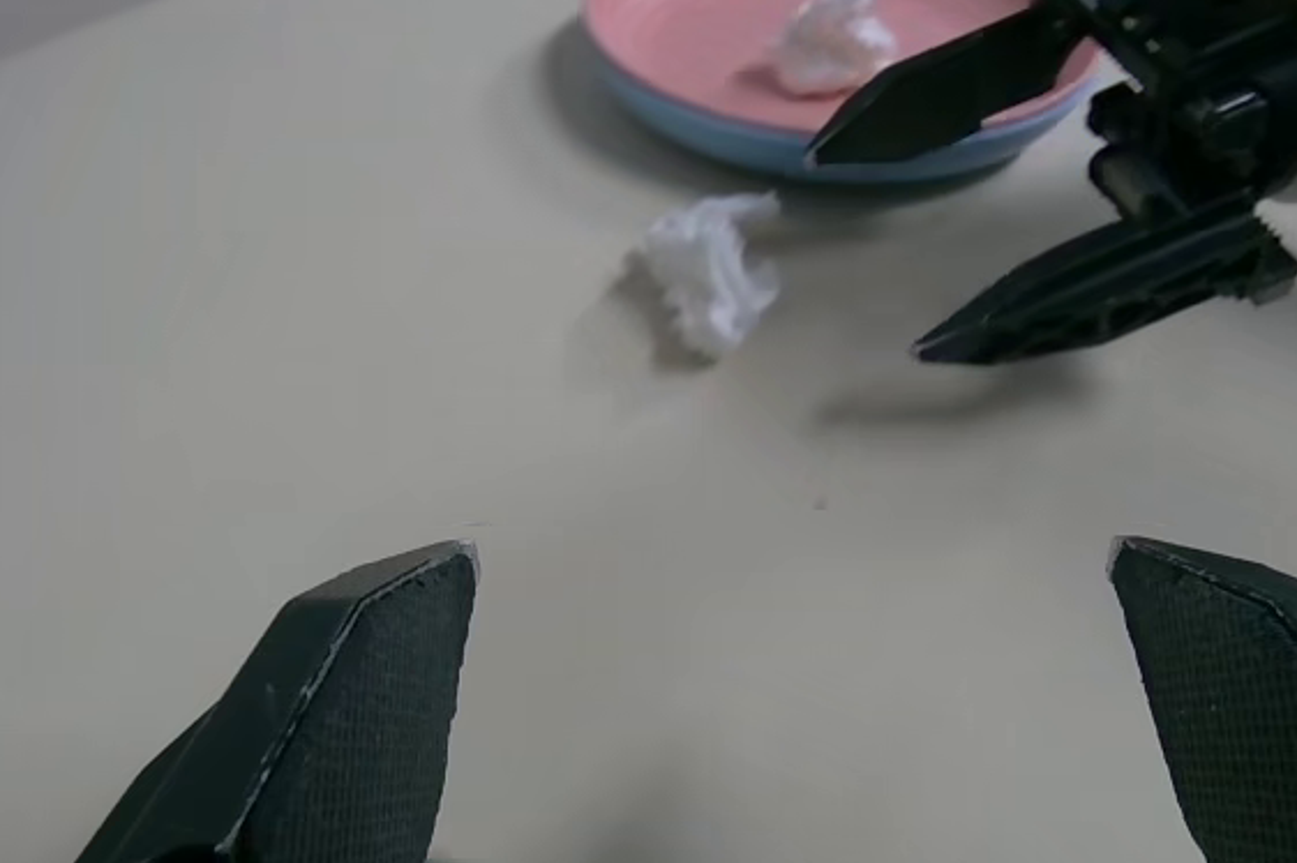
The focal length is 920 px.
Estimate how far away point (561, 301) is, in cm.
26.3
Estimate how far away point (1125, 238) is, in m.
0.201
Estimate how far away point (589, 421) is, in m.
0.232
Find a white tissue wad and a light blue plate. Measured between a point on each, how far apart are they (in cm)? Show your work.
White tissue wad: pixel (831, 31), depth ≈ 31.9 cm
Light blue plate: pixel (760, 146), depth ≈ 29.2 cm
Offset across the image ≈ 5.8 cm
Depth offset = 31.9 - 29.2 = 2.7 cm
Distance = sqrt(offset across the image^2 + depth offset^2) = sqrt(5.8^2 + 2.7^2) = 6.4 cm
